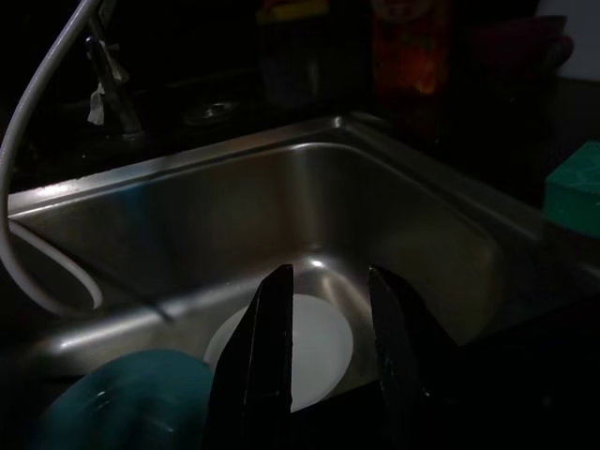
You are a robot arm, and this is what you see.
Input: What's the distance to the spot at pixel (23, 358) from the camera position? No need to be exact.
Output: About 45 cm.
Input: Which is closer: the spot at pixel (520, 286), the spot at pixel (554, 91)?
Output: The spot at pixel (520, 286).
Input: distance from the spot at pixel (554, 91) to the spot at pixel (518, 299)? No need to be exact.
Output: About 30 cm.
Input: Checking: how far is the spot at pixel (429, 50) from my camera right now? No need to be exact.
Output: About 42 cm.
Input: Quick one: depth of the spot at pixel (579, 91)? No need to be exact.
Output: About 39 cm.
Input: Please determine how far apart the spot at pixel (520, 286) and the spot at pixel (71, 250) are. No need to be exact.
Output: About 45 cm.
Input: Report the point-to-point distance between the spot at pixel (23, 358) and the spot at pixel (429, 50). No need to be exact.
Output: About 59 cm.
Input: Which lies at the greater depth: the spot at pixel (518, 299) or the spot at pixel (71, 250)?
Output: The spot at pixel (71, 250).
